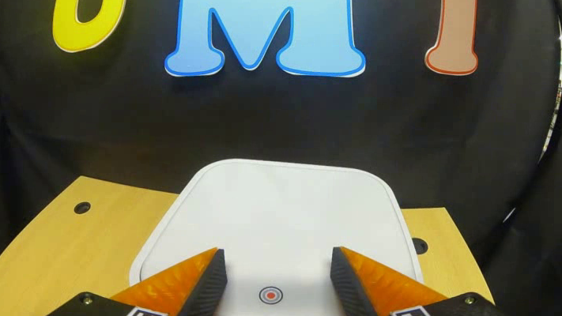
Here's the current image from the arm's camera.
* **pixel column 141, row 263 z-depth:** 6 in
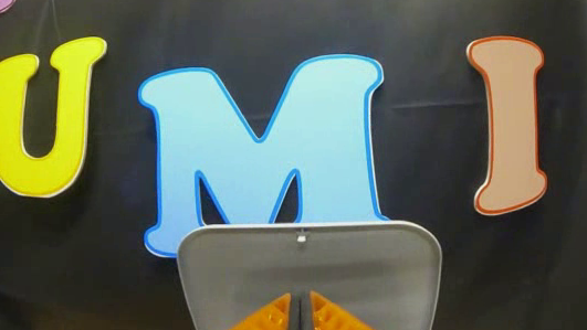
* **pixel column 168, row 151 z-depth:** 18 in
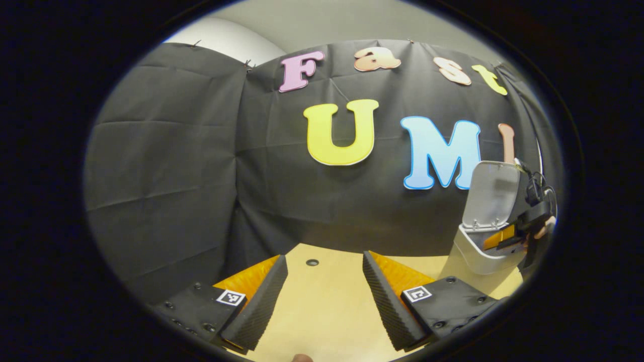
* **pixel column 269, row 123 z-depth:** 30 in
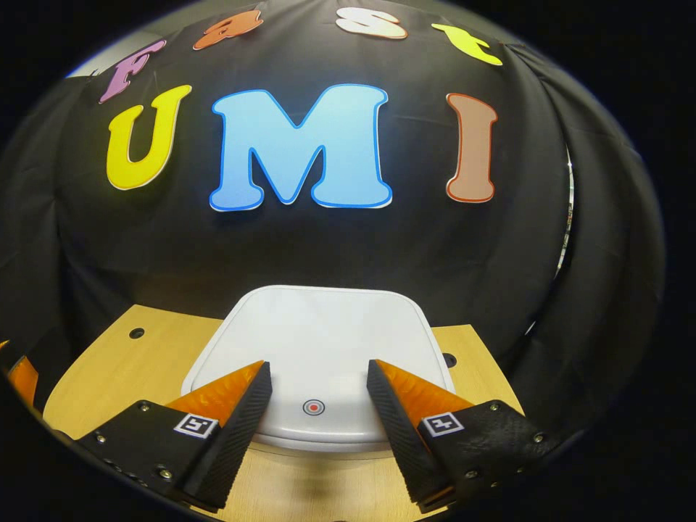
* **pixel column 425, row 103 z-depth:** 14 in
